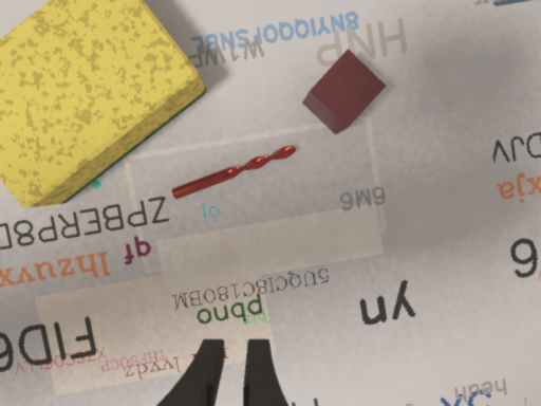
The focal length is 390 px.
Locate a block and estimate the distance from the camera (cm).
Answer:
(343,92), 19.8 cm

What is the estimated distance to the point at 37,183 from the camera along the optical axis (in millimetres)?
187

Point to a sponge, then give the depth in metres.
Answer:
[85, 94], 0.186 metres

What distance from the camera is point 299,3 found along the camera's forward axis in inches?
8.85

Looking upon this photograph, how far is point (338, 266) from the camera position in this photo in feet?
0.771

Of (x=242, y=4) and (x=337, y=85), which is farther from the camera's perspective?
(x=242, y=4)

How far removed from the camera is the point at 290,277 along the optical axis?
0.768 feet

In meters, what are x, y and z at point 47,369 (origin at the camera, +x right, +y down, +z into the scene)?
(-0.134, 0.100, 0.232)

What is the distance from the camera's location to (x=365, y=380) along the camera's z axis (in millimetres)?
240

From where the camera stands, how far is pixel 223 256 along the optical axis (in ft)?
0.761

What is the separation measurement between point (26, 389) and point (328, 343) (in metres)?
0.184

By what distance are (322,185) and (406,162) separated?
0.052 metres

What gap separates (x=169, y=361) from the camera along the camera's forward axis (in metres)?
0.234

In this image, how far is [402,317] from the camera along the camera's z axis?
238 mm

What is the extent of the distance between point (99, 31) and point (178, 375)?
195 mm

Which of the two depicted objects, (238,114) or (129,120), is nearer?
(129,120)

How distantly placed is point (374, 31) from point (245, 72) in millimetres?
80

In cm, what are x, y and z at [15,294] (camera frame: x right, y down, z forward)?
(-15.1, 5.4, 22.8)

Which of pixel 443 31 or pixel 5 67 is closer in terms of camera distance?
pixel 5 67
